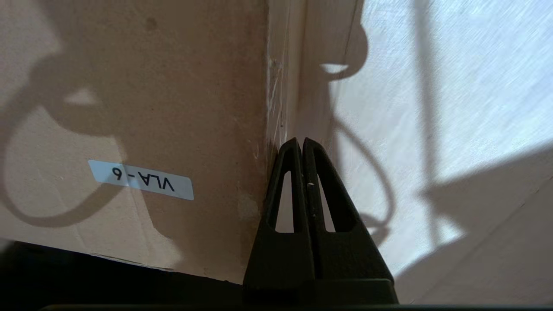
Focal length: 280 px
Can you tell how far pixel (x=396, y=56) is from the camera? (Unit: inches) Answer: 7.9
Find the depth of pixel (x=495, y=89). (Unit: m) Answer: 0.200
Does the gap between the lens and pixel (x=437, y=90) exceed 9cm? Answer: Yes
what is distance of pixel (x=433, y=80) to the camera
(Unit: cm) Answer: 20.6
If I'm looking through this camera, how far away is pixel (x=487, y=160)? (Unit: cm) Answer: 24.2
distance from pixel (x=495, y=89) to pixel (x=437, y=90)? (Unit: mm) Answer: 38
